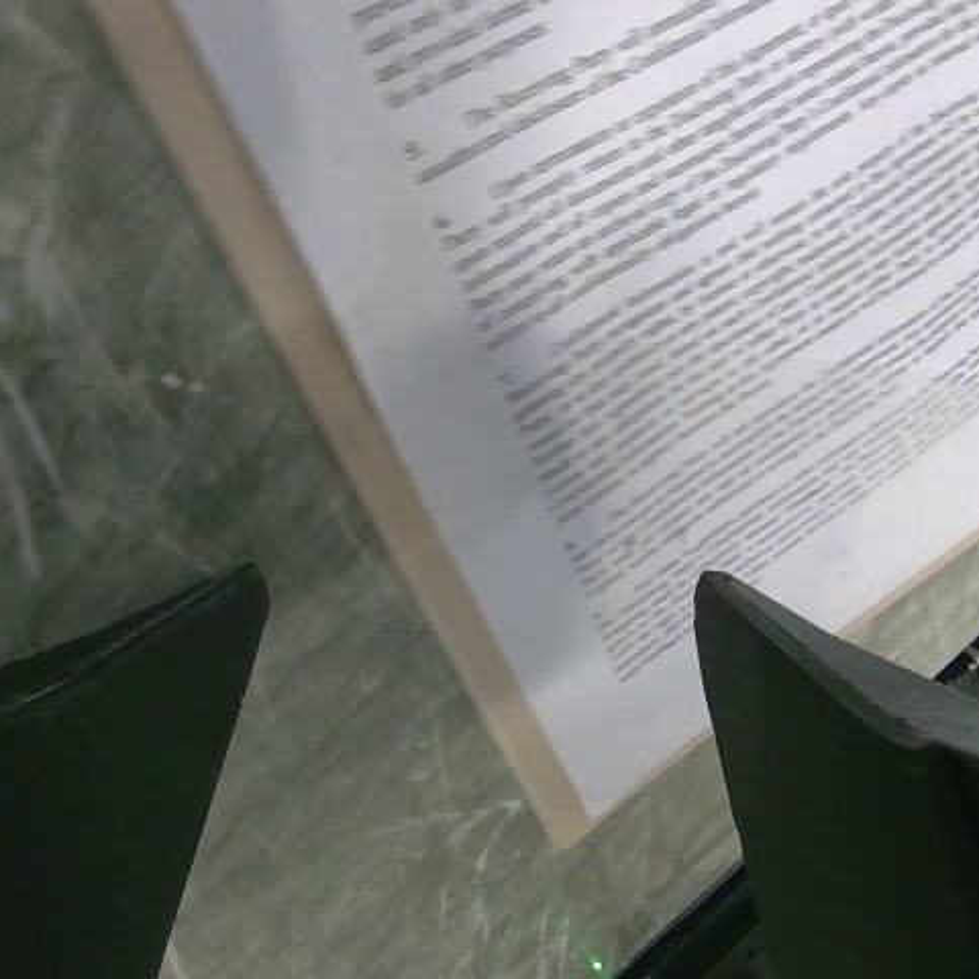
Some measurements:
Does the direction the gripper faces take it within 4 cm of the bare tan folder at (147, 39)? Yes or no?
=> No.
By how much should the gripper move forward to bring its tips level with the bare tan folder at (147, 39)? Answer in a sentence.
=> Looking down the gripper's axis, the fingertips are behind the bare tan folder at (147, 39) by 39 mm.
